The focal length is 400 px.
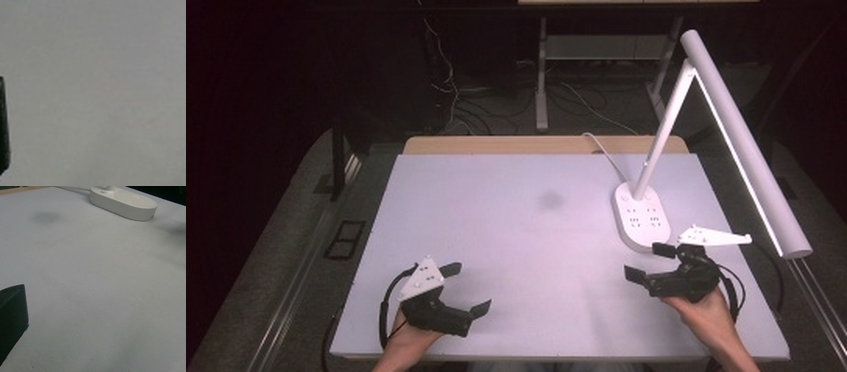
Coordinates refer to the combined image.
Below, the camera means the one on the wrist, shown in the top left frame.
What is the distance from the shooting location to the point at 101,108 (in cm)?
23.4

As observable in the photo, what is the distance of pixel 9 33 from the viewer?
0.311m

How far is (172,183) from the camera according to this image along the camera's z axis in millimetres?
190

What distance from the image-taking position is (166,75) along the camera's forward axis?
22.8 centimetres

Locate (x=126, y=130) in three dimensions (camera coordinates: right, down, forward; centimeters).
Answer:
(1.9, 2.0, 21.8)

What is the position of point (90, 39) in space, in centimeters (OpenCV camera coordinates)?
(-0.1, -3.7, 27.2)

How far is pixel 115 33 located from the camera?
10.46 inches

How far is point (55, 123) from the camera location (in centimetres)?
24.2

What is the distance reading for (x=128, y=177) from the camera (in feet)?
0.661

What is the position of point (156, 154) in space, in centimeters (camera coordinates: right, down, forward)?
(3.3, 3.1, 20.3)

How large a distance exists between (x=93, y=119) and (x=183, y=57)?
0.064m

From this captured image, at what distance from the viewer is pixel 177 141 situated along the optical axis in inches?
7.93

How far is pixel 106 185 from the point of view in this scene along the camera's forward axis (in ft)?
0.671
